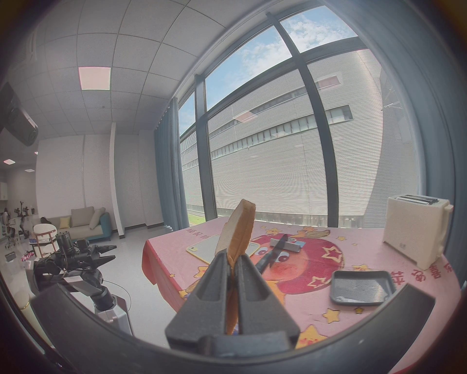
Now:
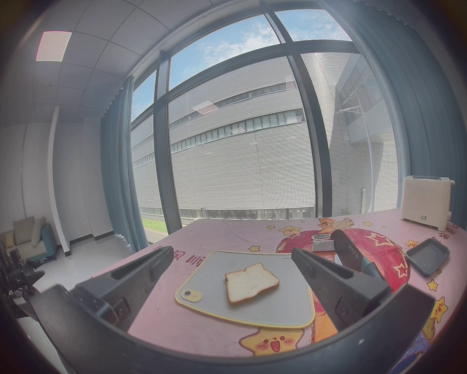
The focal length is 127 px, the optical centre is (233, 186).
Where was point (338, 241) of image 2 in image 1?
moved
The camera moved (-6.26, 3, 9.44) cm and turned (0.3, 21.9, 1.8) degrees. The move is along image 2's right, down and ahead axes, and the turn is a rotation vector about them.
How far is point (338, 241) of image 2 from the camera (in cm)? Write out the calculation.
Same point in image 1: it moved, so can't triangulate
Estimated depth ≈ 21.6 cm
